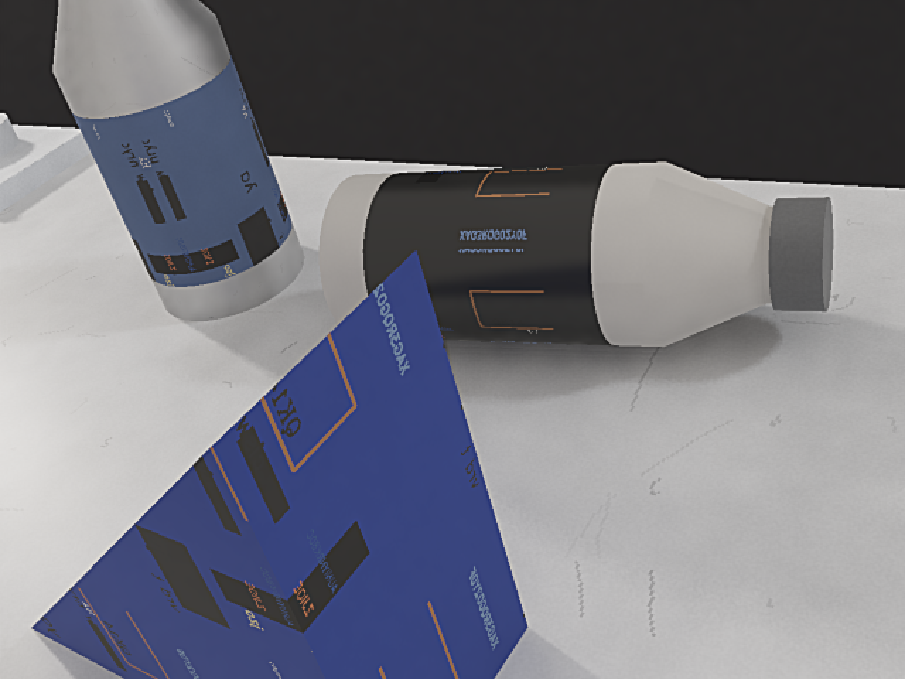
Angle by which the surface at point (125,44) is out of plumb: 29°
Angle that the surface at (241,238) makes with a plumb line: 0°
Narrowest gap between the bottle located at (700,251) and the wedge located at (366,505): 6.5 cm
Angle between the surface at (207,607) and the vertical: 0°
